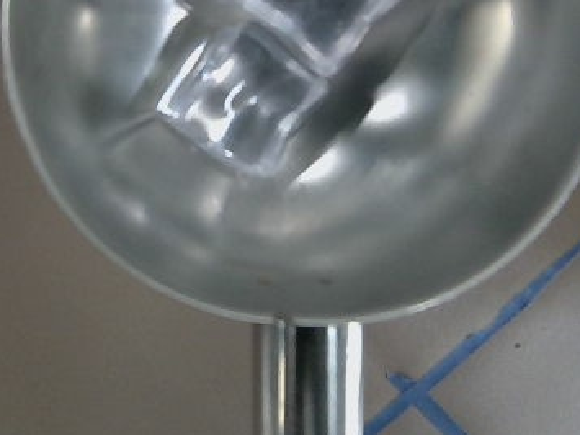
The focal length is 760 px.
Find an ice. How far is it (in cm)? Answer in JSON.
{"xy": [239, 97], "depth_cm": 12.8}
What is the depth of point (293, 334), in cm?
11.4
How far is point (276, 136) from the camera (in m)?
0.127
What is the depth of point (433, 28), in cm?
13.2
